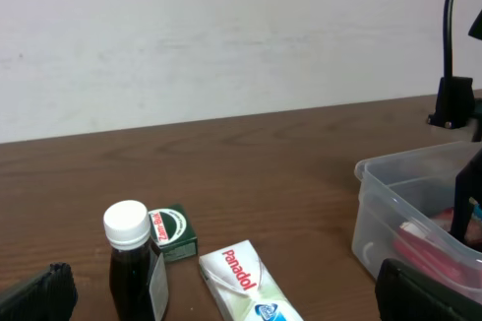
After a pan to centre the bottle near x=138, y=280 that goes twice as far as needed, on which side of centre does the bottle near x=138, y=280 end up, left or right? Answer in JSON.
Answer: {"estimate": "right"}
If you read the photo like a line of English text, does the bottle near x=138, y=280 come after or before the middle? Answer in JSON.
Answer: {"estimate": "before"}
